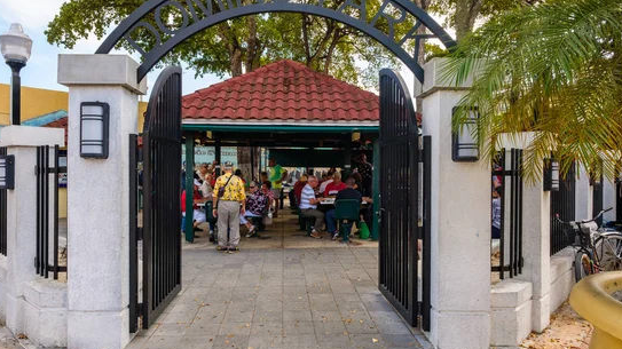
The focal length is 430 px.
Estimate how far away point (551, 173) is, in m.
4.492
